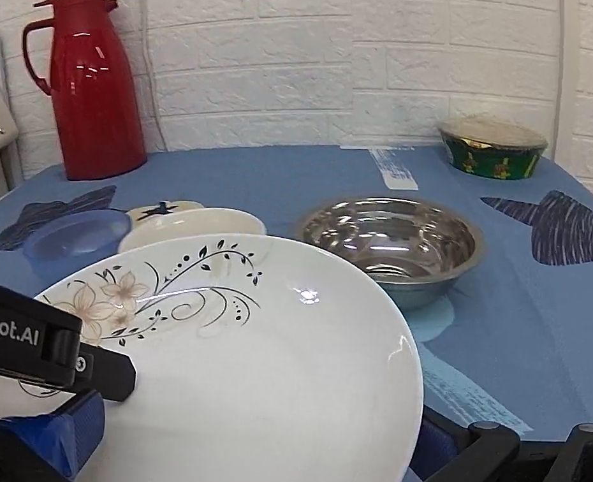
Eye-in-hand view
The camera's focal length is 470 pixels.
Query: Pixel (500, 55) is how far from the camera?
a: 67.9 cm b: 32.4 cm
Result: a
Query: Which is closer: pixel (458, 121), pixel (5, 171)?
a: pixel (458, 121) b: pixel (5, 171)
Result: a
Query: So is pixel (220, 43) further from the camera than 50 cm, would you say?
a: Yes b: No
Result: a
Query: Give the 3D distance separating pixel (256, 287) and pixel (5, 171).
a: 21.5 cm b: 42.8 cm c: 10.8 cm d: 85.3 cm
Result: d
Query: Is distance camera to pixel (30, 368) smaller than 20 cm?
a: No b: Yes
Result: b
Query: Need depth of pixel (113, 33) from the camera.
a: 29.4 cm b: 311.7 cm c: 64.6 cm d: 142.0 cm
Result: c
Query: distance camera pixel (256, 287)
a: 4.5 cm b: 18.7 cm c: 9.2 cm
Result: b
